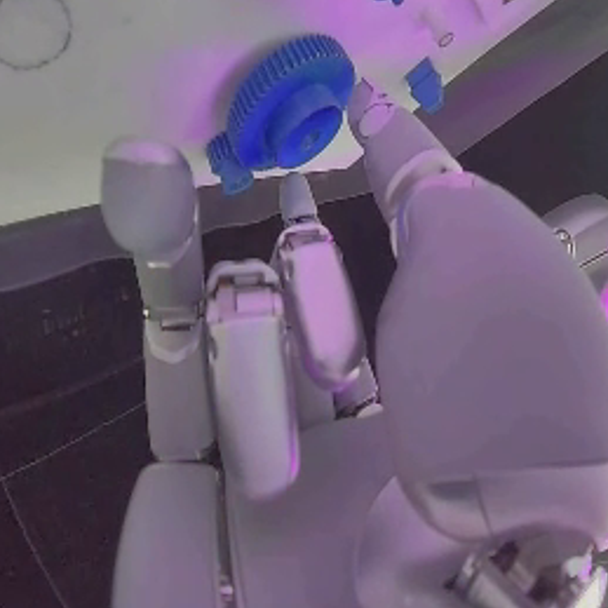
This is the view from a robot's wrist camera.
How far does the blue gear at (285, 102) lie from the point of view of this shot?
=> approximately 0.113 metres
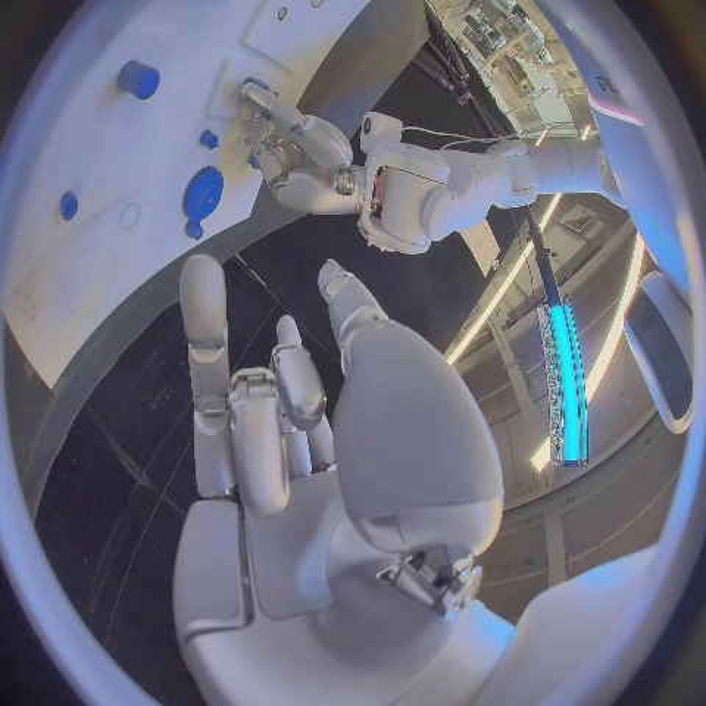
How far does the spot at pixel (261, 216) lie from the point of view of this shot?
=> approximately 0.397 metres
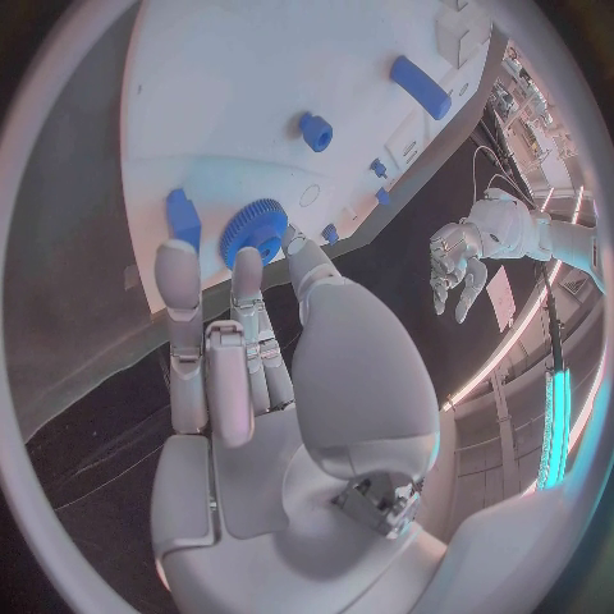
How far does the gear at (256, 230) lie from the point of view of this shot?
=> approximately 0.117 metres
